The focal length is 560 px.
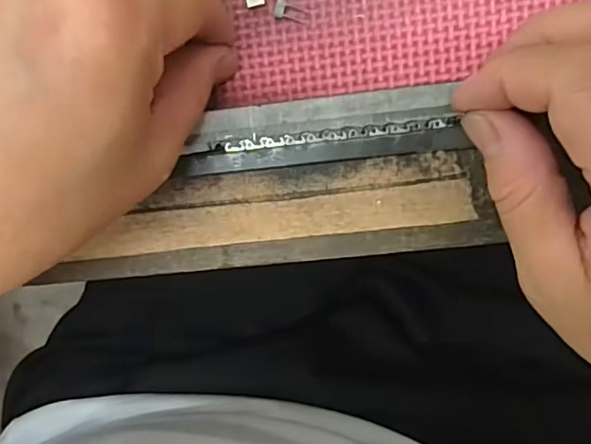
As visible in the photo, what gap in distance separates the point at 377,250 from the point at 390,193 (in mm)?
23

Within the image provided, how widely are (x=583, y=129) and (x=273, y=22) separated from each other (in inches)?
4.35

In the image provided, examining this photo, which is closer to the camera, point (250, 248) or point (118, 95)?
point (118, 95)

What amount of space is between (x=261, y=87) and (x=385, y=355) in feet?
0.677

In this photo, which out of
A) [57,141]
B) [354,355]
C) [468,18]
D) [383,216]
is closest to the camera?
[57,141]

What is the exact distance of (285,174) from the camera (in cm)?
22.3

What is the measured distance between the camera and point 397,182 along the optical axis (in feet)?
0.729

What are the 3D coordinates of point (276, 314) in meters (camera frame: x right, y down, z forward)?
(-0.011, 0.053, 0.327)

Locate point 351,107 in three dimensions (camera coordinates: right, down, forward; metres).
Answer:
(0.019, -0.038, 0.190)

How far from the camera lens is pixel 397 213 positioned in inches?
8.82

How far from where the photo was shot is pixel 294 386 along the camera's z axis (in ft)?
1.051

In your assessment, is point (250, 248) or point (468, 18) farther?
point (250, 248)

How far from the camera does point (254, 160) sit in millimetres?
193

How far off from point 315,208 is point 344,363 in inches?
5.74

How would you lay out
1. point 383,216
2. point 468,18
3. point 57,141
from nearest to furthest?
1. point 57,141
2. point 468,18
3. point 383,216

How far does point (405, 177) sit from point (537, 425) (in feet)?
0.680

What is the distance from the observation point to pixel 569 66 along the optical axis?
0.472 ft

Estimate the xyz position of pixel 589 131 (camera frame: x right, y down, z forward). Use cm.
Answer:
(7.2, -2.2, 14.2)

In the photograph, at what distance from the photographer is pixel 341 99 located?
0.190 m

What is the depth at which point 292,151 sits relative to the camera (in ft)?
0.636

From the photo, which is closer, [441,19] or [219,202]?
[441,19]

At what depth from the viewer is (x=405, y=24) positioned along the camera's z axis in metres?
0.202

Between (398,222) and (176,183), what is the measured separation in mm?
90
